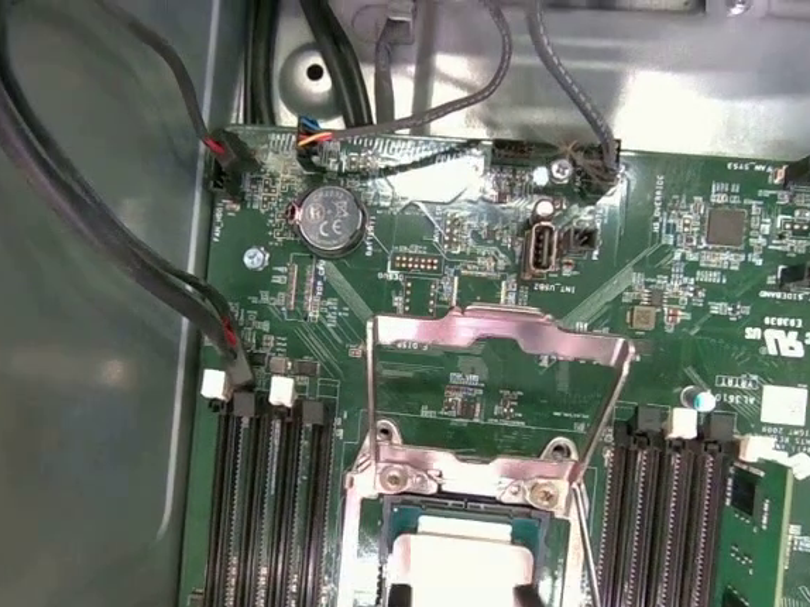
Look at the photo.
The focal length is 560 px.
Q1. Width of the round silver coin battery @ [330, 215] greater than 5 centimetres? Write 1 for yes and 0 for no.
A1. 0

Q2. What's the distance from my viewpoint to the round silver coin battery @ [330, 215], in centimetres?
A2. 17.0

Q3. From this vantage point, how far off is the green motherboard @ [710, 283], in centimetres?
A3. 17.5

